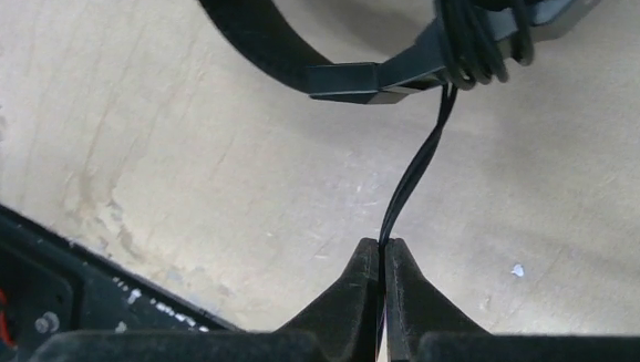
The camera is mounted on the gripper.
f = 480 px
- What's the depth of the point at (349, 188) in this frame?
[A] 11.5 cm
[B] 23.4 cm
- [B]
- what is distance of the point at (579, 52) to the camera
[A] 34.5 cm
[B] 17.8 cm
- [B]
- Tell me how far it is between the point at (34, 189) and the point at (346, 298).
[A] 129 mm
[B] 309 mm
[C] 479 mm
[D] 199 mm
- [B]
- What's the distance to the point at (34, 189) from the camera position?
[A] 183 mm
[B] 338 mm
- [B]
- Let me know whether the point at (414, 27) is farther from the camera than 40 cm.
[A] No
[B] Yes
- [A]
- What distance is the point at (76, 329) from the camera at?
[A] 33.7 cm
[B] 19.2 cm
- [A]
